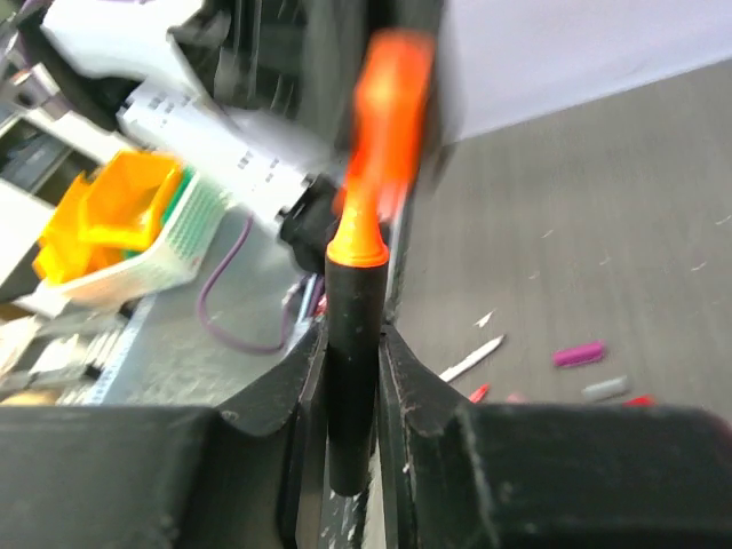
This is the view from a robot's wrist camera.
Query: Which one's nearer, pixel <609, 386> or pixel <138, 116>?
A: pixel <609, 386> B: pixel <138, 116>
Result: A: pixel <609, 386>
Query: Which one's nearer, pixel <525, 383> or pixel <467, 145>?
A: pixel <467, 145> B: pixel <525, 383>
Result: B: pixel <525, 383>
Query: Which one's nearer, pixel <495, 125> or pixel <607, 363>?
A: pixel <607, 363> B: pixel <495, 125>
Result: A: pixel <607, 363>
